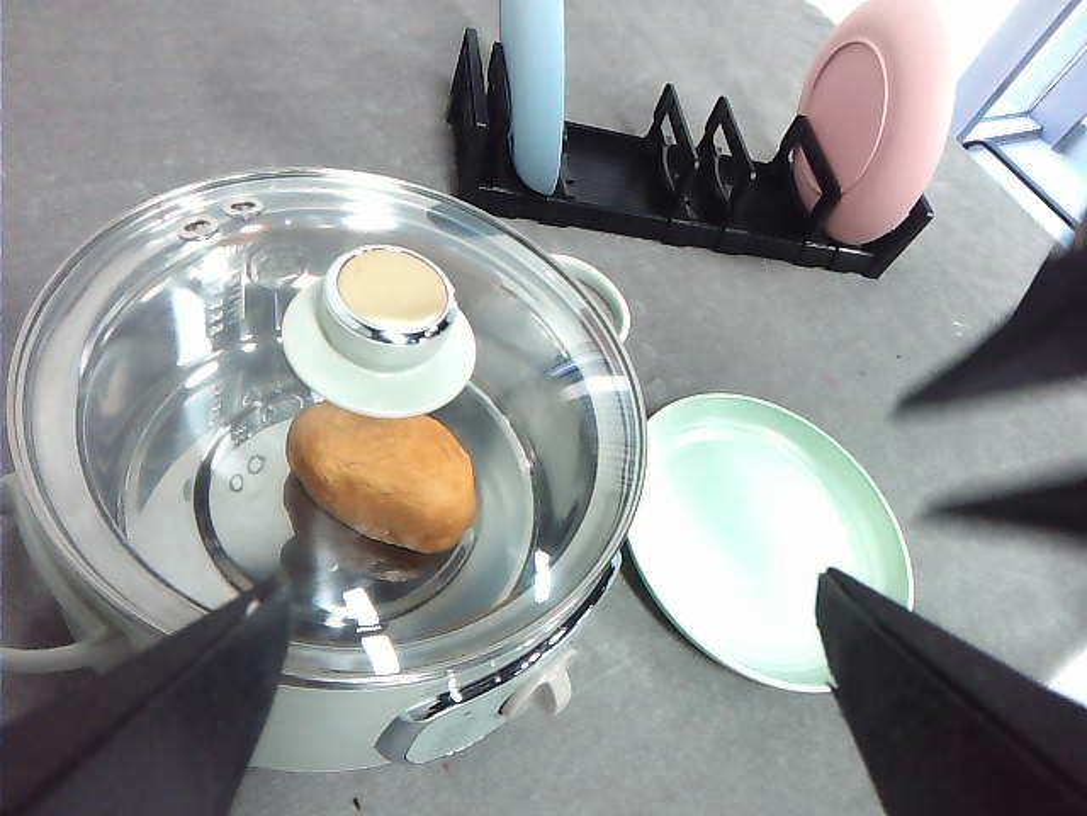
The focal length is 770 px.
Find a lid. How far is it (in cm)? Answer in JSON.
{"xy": [157, 395], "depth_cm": 35.2}
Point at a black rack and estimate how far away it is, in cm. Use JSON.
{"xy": [666, 187], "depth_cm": 66.5}
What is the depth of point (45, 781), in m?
0.071
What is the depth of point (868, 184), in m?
0.623
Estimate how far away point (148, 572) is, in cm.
25.7
